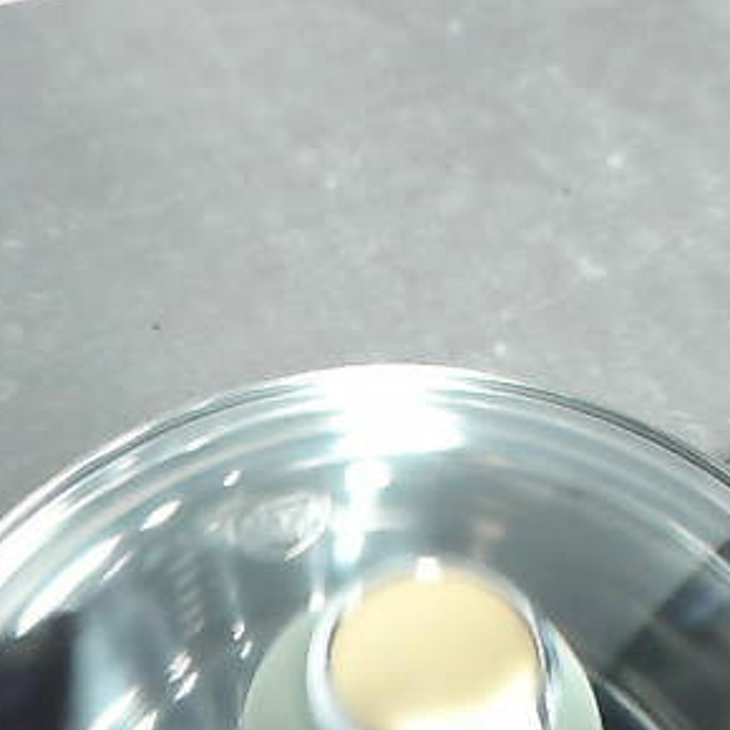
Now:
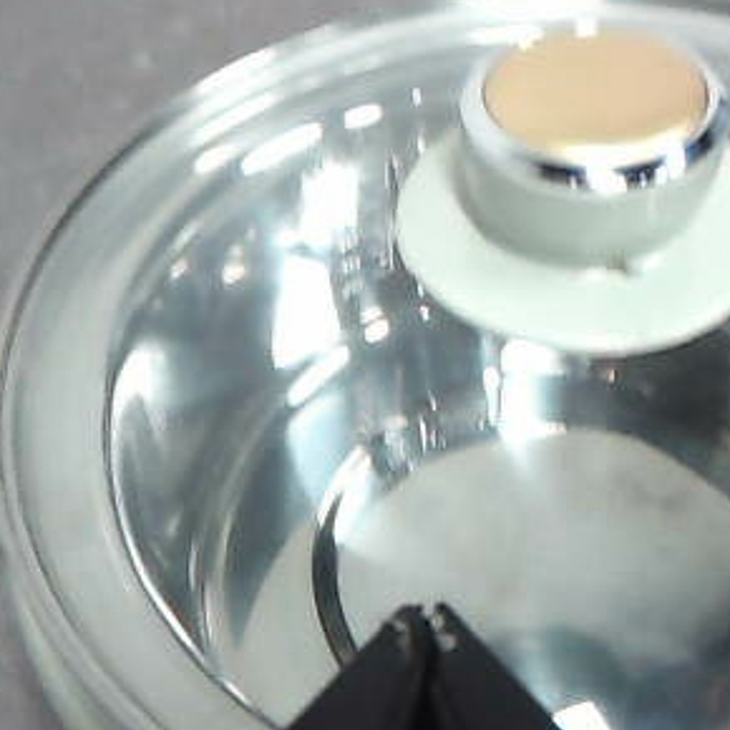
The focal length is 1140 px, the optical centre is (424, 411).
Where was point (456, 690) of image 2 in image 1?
on the gripper
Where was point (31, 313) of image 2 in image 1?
out of view
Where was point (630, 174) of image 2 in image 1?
out of view
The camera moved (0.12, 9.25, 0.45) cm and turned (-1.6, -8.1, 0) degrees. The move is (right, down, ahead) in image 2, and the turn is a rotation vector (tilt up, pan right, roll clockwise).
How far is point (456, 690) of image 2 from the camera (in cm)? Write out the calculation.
Match in image 1: it moves with the camera, so can't triangulate
Estimated depth ≈ 10.6 cm
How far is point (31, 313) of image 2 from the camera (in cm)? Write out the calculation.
Match in image 1: out of view, so can't triangulate
Estimated depth ≈ 24.7 cm
